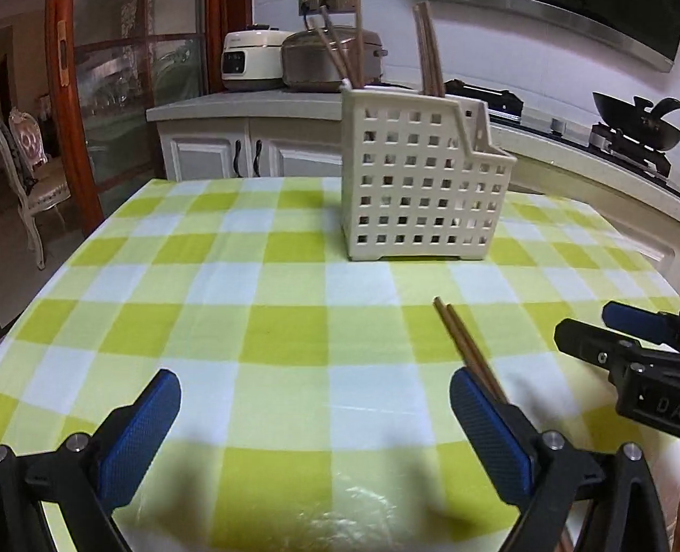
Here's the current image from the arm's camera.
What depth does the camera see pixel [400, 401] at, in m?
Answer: 0.181 m
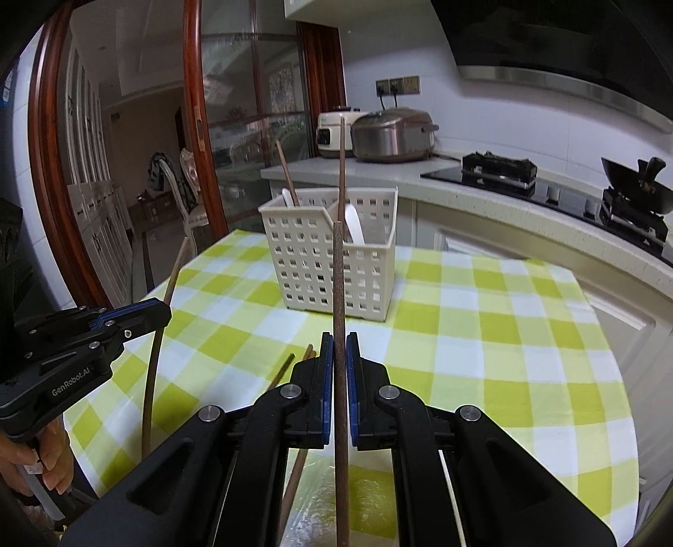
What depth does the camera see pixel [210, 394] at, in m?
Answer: 0.241 m
